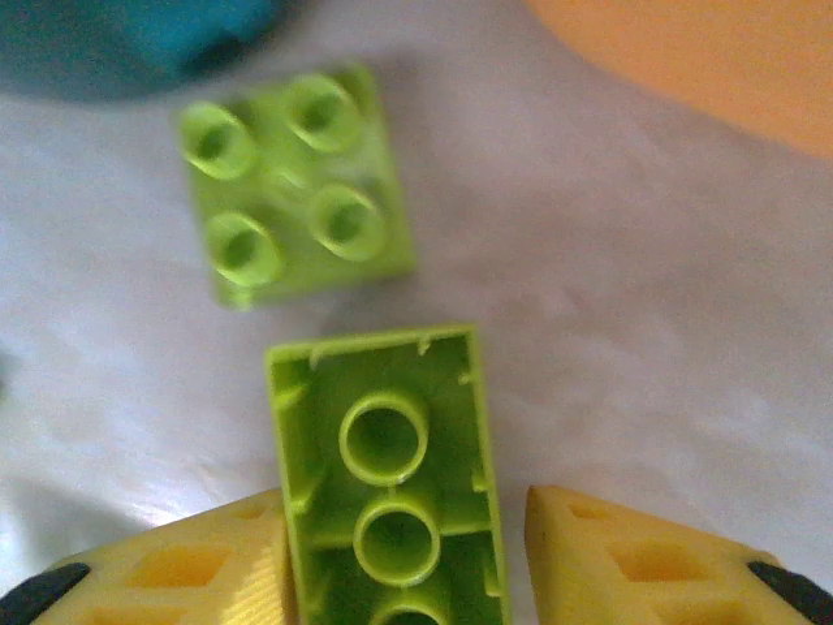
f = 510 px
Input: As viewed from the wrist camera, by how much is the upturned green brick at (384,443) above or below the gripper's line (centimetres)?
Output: Looks like 1.7 centimetres up.
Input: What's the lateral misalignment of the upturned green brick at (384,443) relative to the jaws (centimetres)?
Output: For the upturned green brick at (384,443): 0.6 centimetres left.
